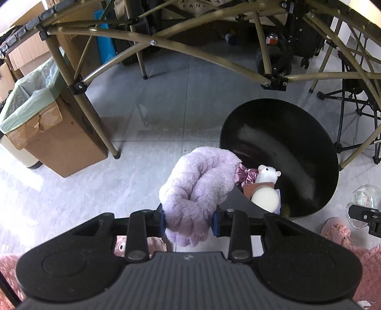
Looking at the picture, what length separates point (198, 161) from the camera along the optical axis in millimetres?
149

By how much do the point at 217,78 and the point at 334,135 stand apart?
58.5 centimetres

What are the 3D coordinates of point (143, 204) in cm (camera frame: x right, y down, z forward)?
(-13.4, 13.1, 49.7)

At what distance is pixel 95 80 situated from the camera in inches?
31.95

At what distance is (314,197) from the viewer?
0.27m

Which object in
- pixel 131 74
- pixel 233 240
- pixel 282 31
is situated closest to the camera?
pixel 233 240

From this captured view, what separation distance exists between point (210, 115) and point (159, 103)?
208 mm

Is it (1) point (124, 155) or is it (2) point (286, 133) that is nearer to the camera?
(2) point (286, 133)

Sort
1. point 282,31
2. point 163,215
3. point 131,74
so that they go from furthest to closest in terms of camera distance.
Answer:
point 131,74 → point 282,31 → point 163,215

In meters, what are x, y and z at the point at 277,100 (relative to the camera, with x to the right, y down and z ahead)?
(0.165, -0.110, 0.295)

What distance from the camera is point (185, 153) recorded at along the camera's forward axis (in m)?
0.57

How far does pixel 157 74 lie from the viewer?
778 mm

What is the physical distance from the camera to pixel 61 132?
38.6 centimetres

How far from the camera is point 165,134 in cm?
60.6

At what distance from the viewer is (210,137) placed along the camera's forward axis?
0.59m

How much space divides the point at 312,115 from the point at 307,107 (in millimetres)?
46

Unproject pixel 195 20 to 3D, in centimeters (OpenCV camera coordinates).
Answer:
(0.8, -19.4, 19.4)

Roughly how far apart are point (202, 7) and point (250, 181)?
682 mm

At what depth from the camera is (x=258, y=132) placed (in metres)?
0.39

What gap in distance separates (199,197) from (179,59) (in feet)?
2.95

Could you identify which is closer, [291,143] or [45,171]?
[291,143]

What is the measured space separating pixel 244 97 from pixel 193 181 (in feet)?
2.11

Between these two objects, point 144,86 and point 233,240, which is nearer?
point 233,240
